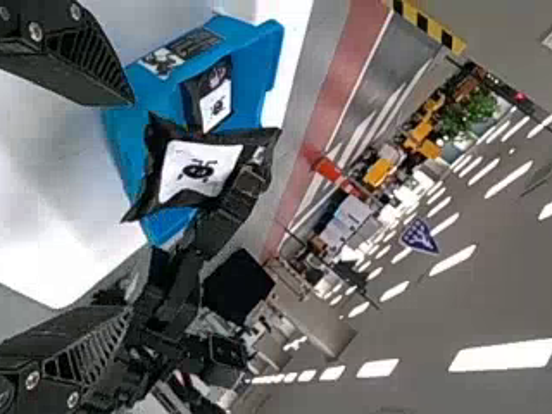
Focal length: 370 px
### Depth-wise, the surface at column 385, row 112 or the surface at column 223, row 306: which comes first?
surface at column 223, row 306

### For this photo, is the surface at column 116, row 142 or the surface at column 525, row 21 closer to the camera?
surface at column 116, row 142

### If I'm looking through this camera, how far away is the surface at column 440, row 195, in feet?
30.7

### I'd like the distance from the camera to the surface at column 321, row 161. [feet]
16.9

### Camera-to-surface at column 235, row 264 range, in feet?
16.0

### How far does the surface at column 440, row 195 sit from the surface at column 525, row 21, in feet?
26.1

